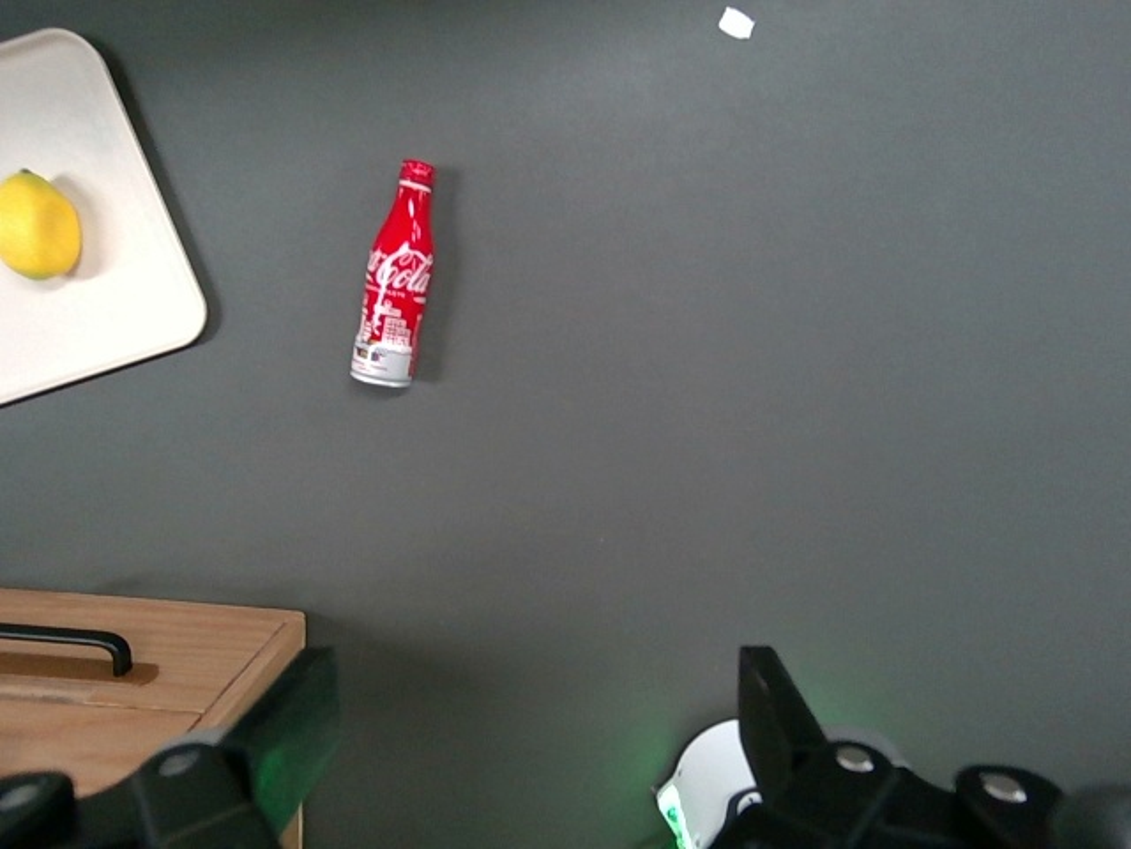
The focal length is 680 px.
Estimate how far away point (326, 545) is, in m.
0.611
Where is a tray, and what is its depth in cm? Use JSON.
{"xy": [89, 319], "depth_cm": 56.2}
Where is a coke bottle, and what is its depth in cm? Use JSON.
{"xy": [398, 273], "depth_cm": 53.9}
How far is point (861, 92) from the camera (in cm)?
55.3
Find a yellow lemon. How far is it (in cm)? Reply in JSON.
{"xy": [36, 223], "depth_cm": 51.6}
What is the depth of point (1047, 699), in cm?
67.2
